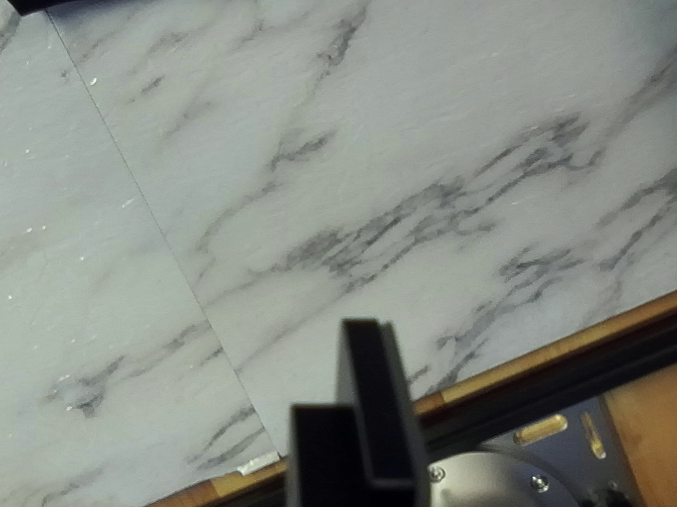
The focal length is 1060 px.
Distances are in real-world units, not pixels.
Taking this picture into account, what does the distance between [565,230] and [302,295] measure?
0.13 m

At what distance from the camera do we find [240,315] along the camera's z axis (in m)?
0.54

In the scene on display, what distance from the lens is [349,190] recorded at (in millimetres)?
523

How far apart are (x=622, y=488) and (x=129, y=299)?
28.9cm

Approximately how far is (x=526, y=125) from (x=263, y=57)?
0.424 feet

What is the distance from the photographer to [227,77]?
1.648 ft

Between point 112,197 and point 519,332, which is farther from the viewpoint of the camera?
point 519,332

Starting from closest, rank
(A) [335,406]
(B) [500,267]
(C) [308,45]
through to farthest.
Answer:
(A) [335,406] → (C) [308,45] → (B) [500,267]

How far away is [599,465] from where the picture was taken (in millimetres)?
583

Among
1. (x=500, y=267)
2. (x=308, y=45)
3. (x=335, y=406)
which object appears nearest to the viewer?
(x=335, y=406)

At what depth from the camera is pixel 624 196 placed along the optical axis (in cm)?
53.5

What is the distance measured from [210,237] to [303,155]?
2.41 inches

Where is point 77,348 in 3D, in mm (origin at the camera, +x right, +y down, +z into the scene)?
(-135, 49, 533)

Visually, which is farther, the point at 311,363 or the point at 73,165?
the point at 311,363

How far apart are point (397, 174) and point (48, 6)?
0.594 ft

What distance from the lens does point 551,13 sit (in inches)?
19.95

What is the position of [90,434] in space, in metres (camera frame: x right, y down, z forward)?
(-0.132, 0.097, 0.548)

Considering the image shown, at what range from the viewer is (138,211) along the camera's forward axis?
1.692 feet

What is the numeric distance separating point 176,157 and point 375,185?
0.319 ft

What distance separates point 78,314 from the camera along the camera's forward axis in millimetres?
528

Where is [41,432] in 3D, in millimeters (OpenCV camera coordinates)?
(-158, 95, 545)

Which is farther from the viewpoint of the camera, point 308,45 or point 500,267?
point 500,267

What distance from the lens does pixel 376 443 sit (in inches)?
4.57
